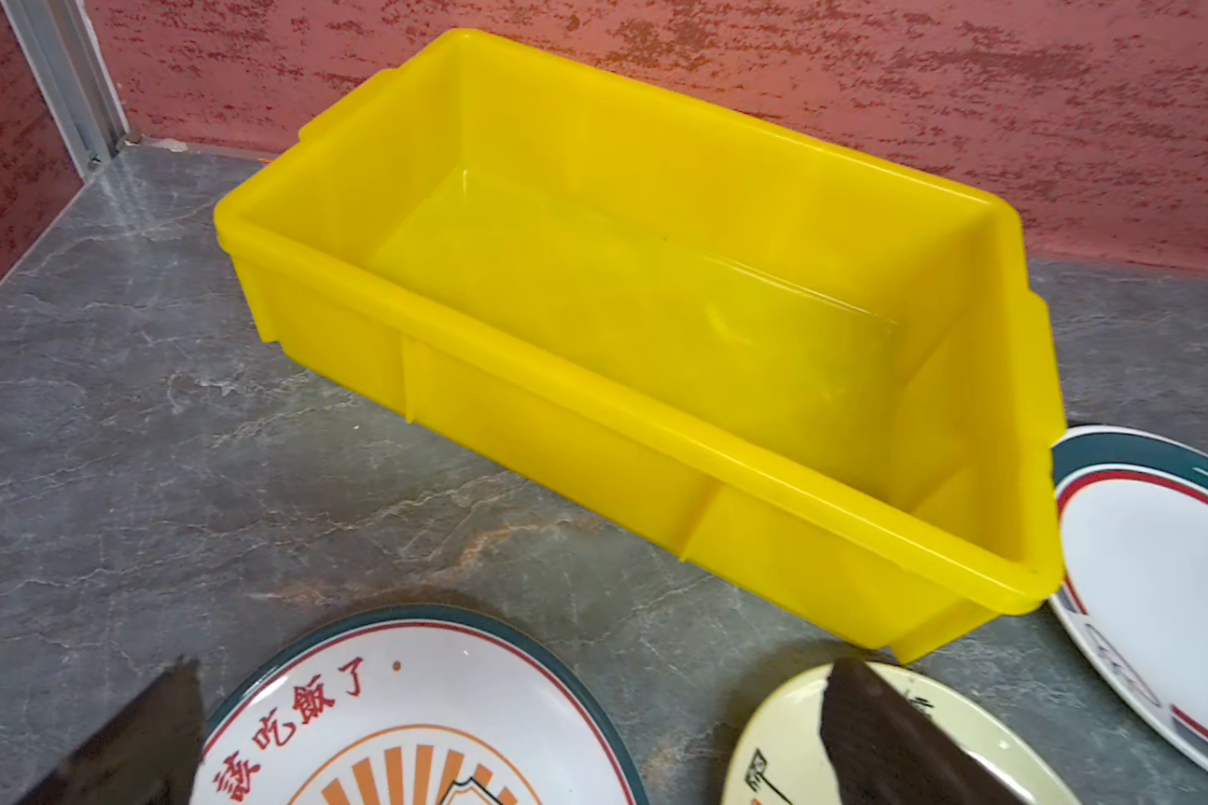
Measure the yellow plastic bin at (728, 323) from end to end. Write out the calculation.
Actual size ≈ 36.8 cm
Endpoints: (317, 118), (1050, 482)
Apparent size = √((1050 - 317)² + (482 - 118)²) = 818 px
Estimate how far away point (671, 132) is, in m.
0.41
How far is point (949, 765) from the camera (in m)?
0.07
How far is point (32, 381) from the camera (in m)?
0.34
